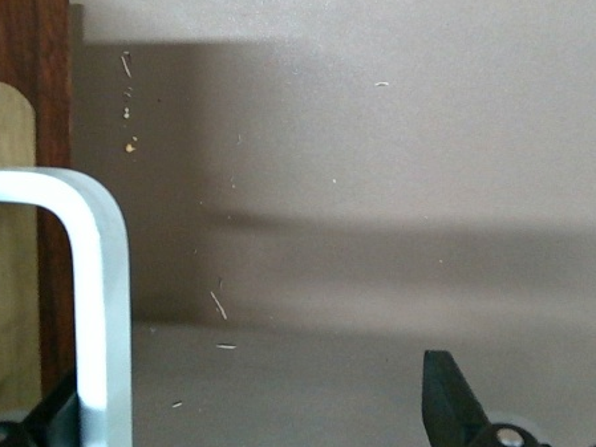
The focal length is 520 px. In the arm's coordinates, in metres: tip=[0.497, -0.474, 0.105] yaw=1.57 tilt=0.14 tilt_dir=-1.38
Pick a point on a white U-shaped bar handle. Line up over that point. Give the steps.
White U-shaped bar handle: at (72, 195)
Where the gripper would land: (316, 258)
Offset right in the image ≈ -0.037 m
Offset up in the image ≈ 0.061 m
Image right, in the arm's axes = (cos(yaw), sin(yaw)) = (cos(1.57), sin(1.57)) = (0.001, 1.000)
Image up, in the arm's axes = (-sin(yaw), cos(yaw)) = (-1.000, 0.001)
Move = offset right · image right + offset up · image up = -0.037 · (0.001, 1.000) + 0.061 · (-1.000, 0.001) = (-0.061, -0.037) m
New position = tip + move = (0.497, -0.474) + (-0.061, -0.037) = (0.436, -0.511) m
Length of the move = √((-0.061)² + (-0.037)²) = 0.071 m
Lined up before moving (within 0.02 m)? 0.071 ≥ 0.02, so no
